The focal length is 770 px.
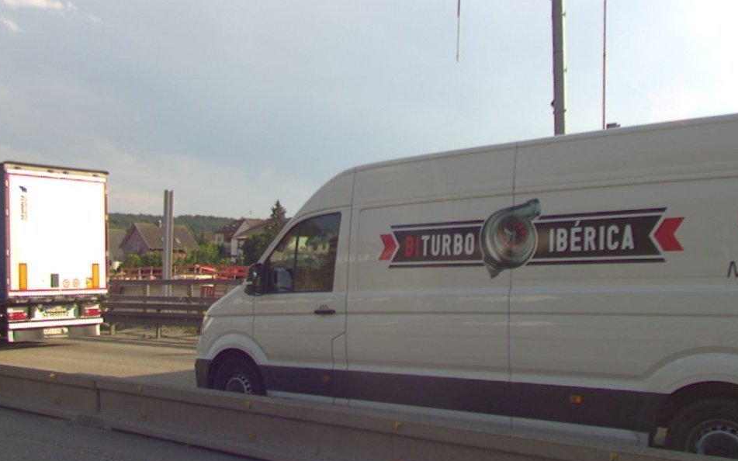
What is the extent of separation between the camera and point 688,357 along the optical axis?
17.0 ft

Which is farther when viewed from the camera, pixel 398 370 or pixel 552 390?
pixel 398 370

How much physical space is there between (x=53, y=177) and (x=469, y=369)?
13.1 m

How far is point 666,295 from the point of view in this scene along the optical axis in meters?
5.29

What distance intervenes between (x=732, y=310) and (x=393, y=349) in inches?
102

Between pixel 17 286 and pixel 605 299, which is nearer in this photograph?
pixel 605 299

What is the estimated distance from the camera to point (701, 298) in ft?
17.0

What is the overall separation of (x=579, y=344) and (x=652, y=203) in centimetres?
105

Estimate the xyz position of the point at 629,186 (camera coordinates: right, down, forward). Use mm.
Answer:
(1795, -285, 5581)

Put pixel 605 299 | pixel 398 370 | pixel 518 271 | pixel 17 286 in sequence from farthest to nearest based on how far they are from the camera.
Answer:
pixel 17 286 → pixel 398 370 → pixel 518 271 → pixel 605 299

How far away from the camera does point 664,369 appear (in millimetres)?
5221

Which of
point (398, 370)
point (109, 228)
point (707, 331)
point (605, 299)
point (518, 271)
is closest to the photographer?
point (707, 331)

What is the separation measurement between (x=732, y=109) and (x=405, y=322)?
279 cm

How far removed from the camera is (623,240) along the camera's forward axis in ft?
18.1

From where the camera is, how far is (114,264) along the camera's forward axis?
17663 millimetres

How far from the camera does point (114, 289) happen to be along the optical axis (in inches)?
693

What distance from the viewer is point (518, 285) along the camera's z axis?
593cm

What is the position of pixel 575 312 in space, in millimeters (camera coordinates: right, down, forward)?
(1457, 574, 5648)

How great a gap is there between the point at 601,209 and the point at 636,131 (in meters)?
0.56

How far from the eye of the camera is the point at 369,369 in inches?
263

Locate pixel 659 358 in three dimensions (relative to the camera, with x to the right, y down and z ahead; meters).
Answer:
(1.89, 0.82, 5.25)

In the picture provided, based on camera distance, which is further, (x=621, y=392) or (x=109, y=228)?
(x=109, y=228)

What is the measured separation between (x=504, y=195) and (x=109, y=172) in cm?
1357
